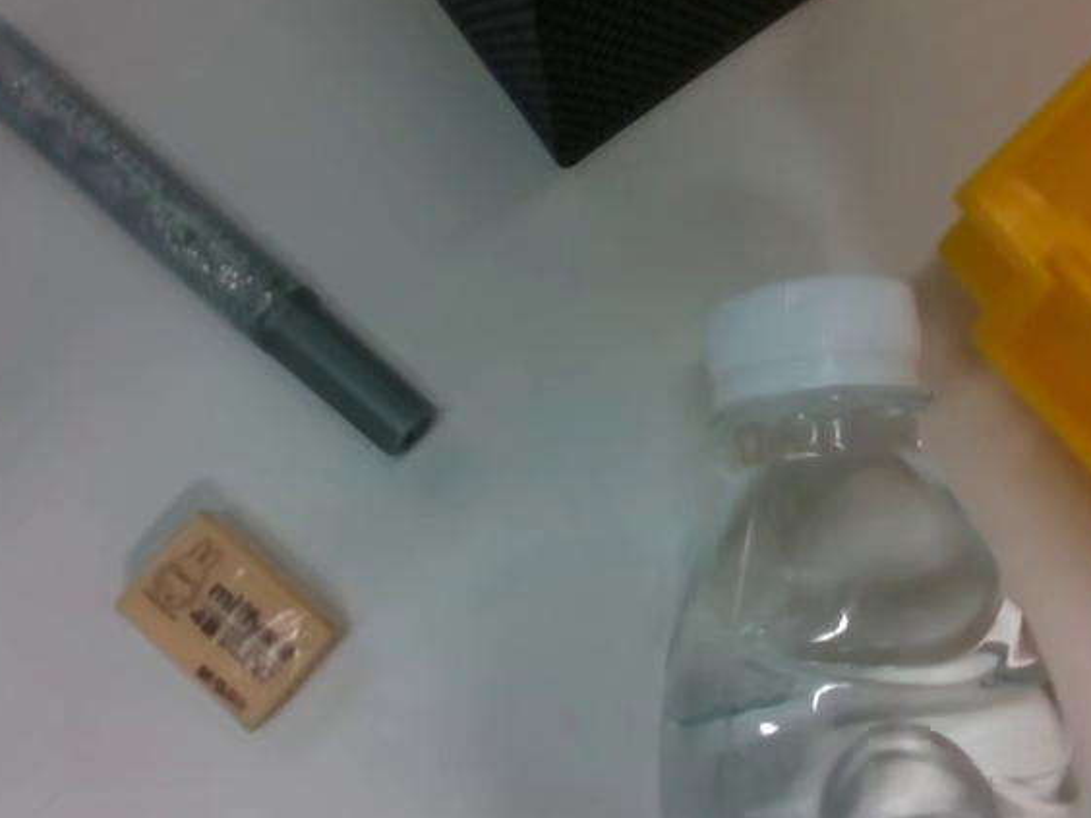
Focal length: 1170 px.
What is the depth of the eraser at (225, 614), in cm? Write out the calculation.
Actual span ≈ 3.2 cm
Endpoints: (159, 554), (301, 683)
Apparent span = √((301 − 159)² + (683 − 554)²) = 192 px
Depth = focal length × actual span / apparent span = 1170 × 3.2 / 192 = 19.5 cm
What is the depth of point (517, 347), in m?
0.214
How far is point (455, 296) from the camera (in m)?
0.216
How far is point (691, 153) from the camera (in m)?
0.219
